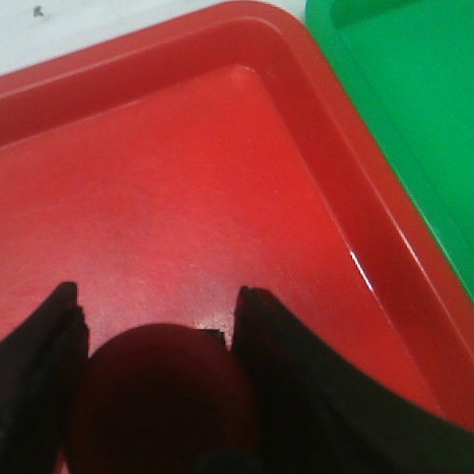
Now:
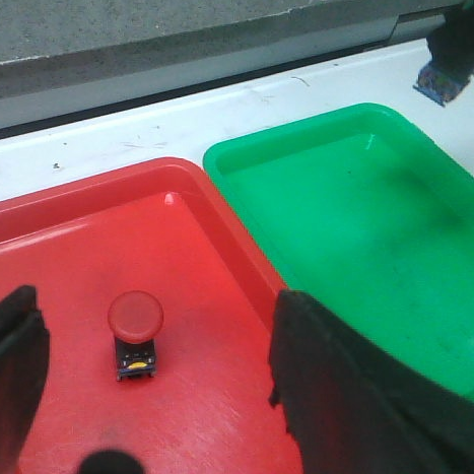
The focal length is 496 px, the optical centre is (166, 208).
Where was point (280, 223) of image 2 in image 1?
[438, 128]
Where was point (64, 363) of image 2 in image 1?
hidden
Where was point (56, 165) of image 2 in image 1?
[38, 11]
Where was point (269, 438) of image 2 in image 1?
out of view
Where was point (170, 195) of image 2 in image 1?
[240, 71]
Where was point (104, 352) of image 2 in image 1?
hidden
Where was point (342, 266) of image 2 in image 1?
out of view
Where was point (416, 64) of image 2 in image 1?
out of view
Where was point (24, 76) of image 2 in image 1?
out of view
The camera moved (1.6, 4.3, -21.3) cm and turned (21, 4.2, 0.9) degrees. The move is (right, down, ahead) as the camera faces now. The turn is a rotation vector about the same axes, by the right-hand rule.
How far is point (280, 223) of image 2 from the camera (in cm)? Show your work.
In image 1: (438, 128)
Lens distortion: small
Corrected for the turn = (438, 128) rotated by (-21, -4.2, -0.9) degrees = (394, 308)
Parallax in x = 394 - 280 = 114 px
Pixels from centre = 394 - 166 = 228 px
Depth = (focal length · move right - pixels from centre · move ahead) / parallax = (496 · 1.6 - 228 · (-21.3)) / 114 = (793.6 - (-4856.4)) / 114 = 5650 / 114 = 49.6 cm
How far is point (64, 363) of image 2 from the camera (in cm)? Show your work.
In image 1: hidden, so can't triangulate
Depth ≈ 38.8 cm
